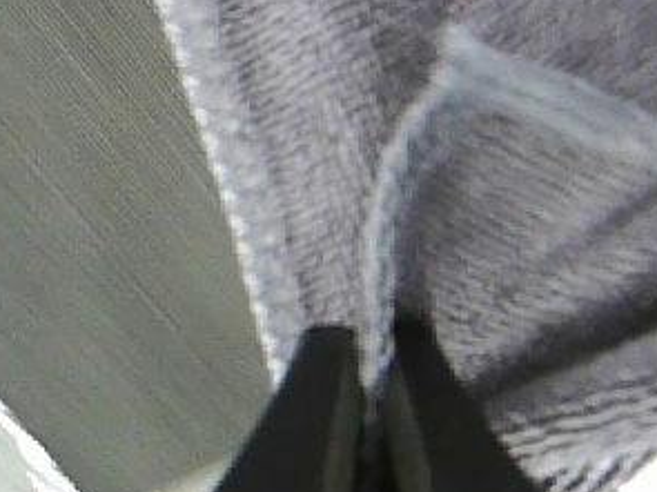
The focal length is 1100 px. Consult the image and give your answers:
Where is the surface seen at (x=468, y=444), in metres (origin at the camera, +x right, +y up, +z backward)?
(0.012, -0.016, -0.093)

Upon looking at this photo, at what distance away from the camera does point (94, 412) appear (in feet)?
0.929

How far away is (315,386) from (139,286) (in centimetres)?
16.5

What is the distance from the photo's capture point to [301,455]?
0.091 metres

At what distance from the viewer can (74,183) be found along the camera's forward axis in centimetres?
24.7

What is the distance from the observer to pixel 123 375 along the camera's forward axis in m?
0.276

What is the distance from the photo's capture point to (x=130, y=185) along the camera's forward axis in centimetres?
24.7

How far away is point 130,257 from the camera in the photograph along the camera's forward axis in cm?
25.7

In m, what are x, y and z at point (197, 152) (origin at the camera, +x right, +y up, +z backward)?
(-0.029, 0.021, -0.242)

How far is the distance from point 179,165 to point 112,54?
29 millimetres

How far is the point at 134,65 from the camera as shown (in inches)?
9.09

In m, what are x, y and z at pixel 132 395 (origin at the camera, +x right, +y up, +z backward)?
(-0.048, -0.036, -0.280)

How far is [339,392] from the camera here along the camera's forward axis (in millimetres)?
101

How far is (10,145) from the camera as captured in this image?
0.242 m
